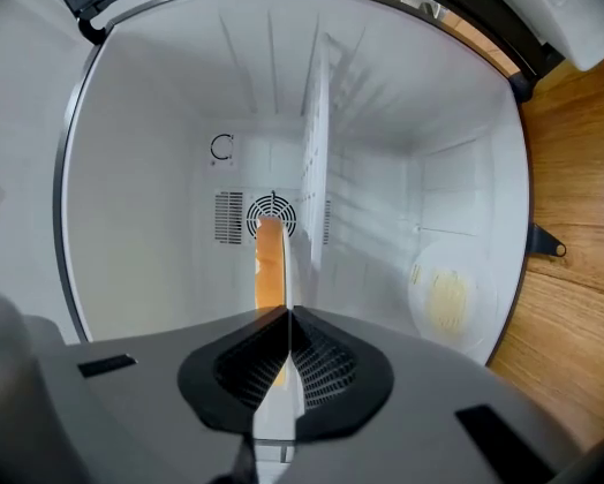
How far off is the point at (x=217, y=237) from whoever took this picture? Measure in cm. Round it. I'd say 28 centimeters.
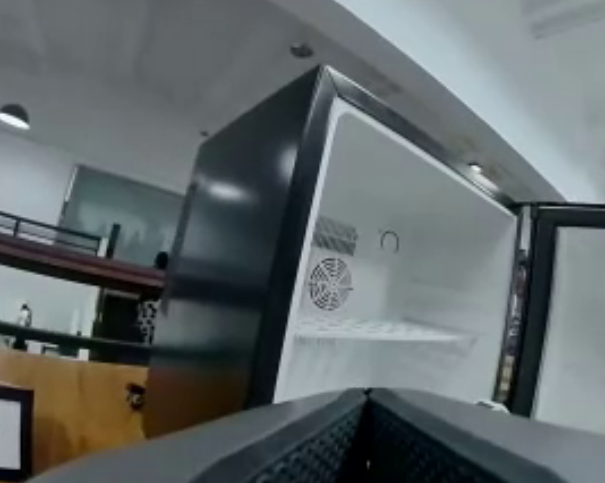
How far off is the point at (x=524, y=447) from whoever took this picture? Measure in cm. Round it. I'd say 6 centimeters.
